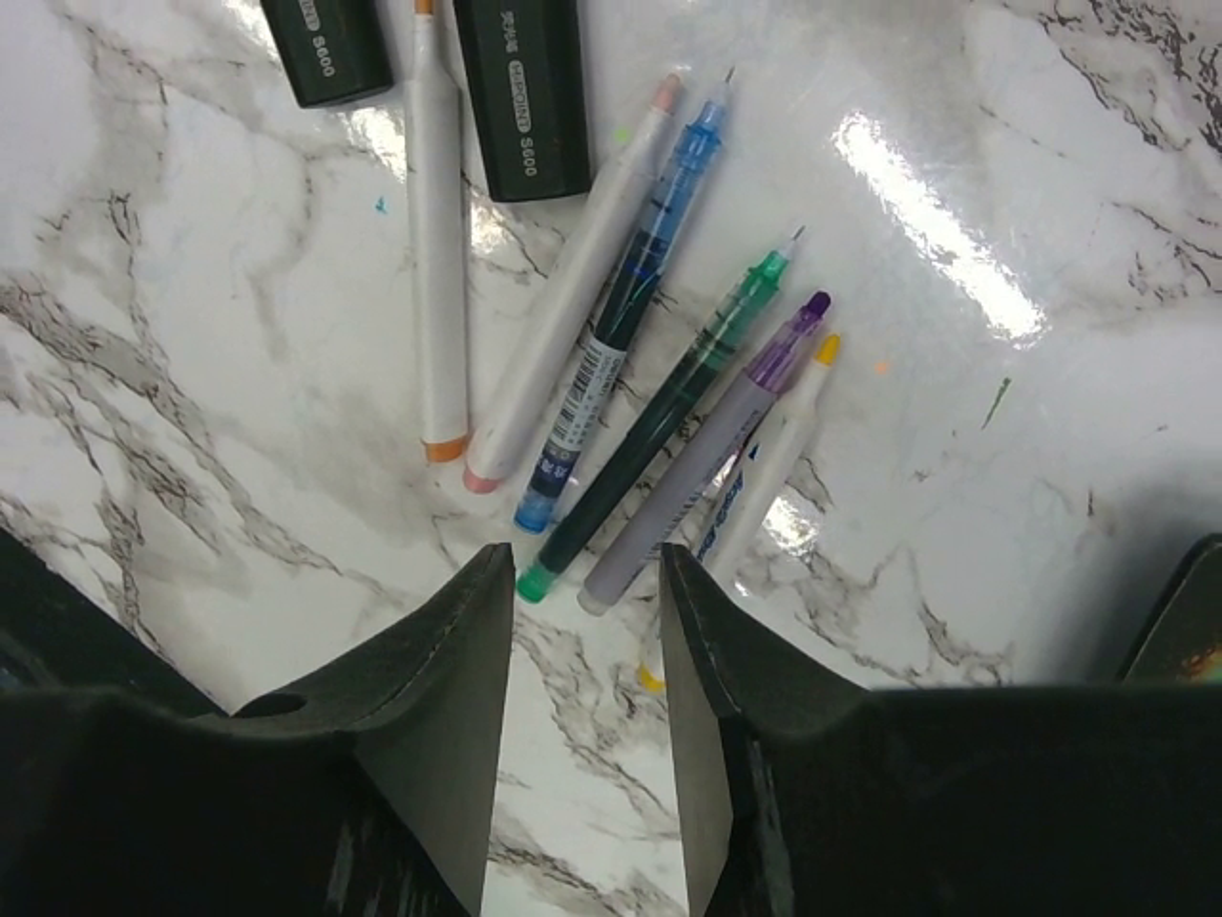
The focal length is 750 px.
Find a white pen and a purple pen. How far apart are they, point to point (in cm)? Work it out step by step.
White pen: at (503, 438), depth: about 19.3 cm
Purple pen: at (753, 392), depth: about 18.1 cm
Offset in the image plane: about 6.3 cm
Depth offset = 19.3 - 18.1 = 1.2 cm
Distance = sqrt(offset in the image plane^2 + depth offset^2) = sqrt(6.3^2 + 1.2^2) = 6.4 cm
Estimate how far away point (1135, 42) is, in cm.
15.0
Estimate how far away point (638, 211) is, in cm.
17.1
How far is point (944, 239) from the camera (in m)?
0.17
